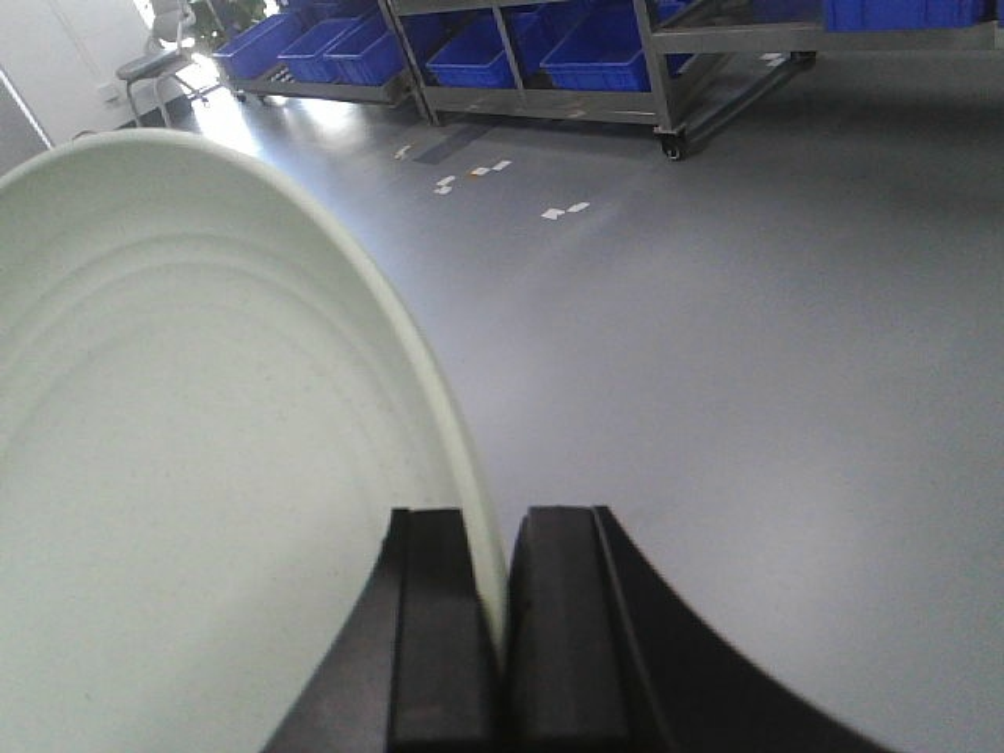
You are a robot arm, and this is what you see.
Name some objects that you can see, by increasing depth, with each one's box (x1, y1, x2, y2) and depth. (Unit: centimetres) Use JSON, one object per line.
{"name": "blue plastic bin", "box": [543, 8, 690, 91], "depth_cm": 282.2}
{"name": "blue plastic bin", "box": [427, 13, 549, 88], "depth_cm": 331.0}
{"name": "blue plastic bin", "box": [325, 16, 403, 86], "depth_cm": 336.9}

